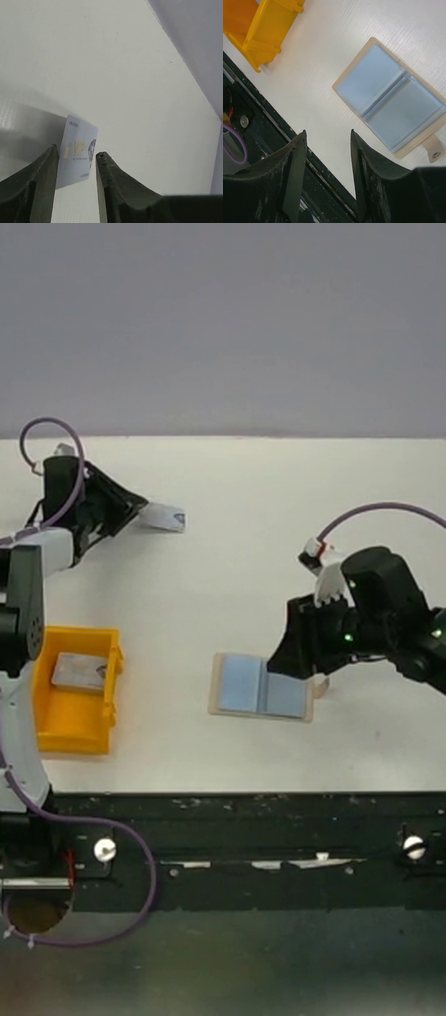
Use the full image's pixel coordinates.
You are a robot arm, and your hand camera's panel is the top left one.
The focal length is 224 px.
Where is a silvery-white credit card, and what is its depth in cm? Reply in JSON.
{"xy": [81, 146], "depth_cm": 20.9}
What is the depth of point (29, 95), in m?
0.167
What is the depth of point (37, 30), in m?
0.166
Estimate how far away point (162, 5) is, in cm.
30.5
